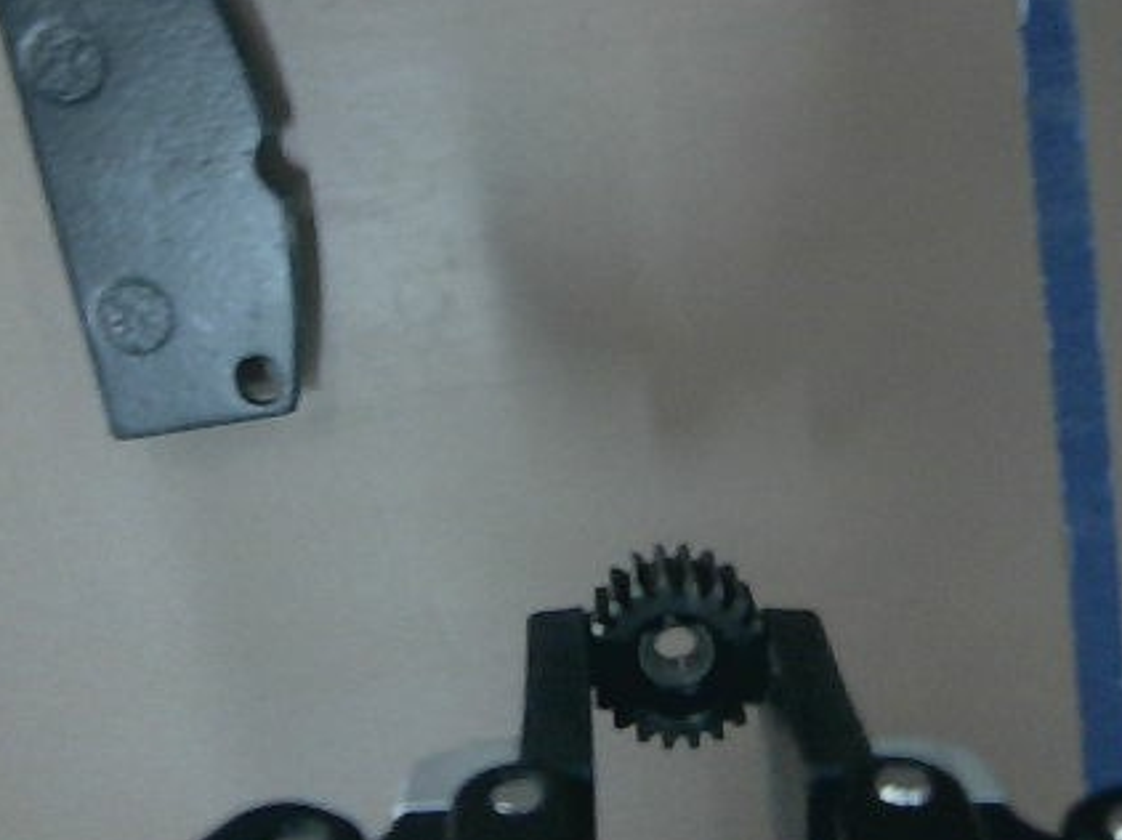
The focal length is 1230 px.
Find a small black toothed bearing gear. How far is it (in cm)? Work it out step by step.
Location: (679, 626)
Endpoints: (679, 548), (679, 737)
Apparent span = 737 - 548 = 189 px
Actual span ≈ 2.2 cm
Distance from the camera = focal length × actual span / apparent span = 1230 × 2.2 / 189 = 14.3 cm
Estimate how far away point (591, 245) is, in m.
0.222
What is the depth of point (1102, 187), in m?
0.218
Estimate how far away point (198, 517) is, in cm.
23.4
